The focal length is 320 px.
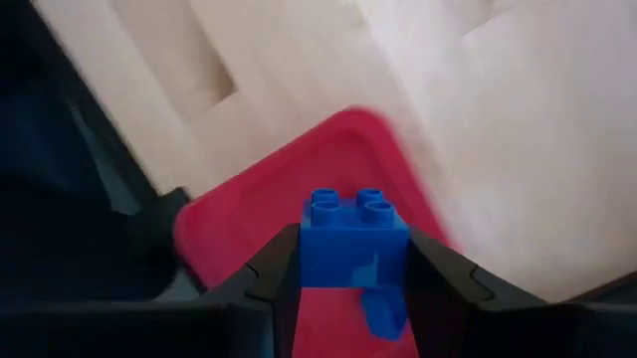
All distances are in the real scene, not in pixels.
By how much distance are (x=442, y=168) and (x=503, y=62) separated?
77 mm

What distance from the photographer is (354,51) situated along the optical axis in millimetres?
208

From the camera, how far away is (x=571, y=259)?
225 mm

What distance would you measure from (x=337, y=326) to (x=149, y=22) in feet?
0.827

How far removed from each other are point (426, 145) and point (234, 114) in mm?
132

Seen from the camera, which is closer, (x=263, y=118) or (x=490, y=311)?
(x=490, y=311)

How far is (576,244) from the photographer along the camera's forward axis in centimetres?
22.3

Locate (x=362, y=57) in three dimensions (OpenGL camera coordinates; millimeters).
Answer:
(28, 80, -209)

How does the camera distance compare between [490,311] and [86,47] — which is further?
[86,47]

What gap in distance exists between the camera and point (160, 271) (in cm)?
25.4

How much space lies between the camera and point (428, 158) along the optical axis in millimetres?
219

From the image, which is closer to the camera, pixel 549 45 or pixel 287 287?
pixel 287 287

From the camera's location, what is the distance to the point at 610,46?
0.198 m

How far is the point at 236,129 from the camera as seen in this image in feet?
0.733

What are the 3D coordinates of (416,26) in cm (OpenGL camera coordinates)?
(6.1, 9.7, -20.3)

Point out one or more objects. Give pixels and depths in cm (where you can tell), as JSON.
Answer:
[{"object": "blue block", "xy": [354, 239], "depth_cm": 9.3}, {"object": "red tray", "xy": [249, 229]}]

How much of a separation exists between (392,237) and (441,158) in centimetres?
14.3

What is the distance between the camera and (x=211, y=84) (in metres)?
0.218
